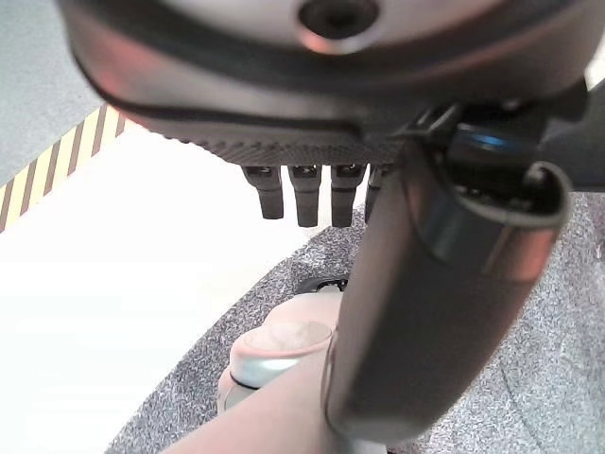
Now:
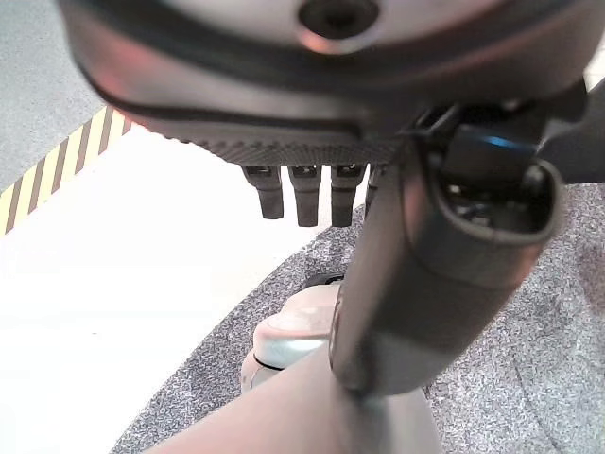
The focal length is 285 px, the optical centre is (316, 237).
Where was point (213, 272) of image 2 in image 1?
[206, 276]
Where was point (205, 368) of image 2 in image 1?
[198, 371]
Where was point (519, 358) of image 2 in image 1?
[505, 361]
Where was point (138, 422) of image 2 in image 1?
[131, 424]
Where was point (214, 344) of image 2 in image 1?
[206, 347]
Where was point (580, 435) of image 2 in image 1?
[564, 435]
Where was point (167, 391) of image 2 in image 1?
[160, 393]
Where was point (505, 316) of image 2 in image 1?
hidden
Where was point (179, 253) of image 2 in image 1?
[172, 256]
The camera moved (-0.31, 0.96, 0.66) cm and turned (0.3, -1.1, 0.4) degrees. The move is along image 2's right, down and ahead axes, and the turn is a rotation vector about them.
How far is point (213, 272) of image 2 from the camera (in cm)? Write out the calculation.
Same point in image 1: (206, 276)
Lens distortion: small
Corrected for the turn = (206, 276) rotated by (-0.3, 1.1, -0.4) degrees = (212, 278)
Disparity in y = 278 - 272 = 6 px, too small to triangulate
Depth by eye ≈ 49.7 cm
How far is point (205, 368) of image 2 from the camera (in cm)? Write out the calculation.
Same point in image 1: (198, 371)
Lens distortion: small
Corrected for the turn = (198, 371) rotated by (-0.3, 1.1, -0.4) degrees = (205, 373)
Disparity in y = 373 - 368 = 5 px, too small to triangulate
Depth by eye ≈ 47.5 cm
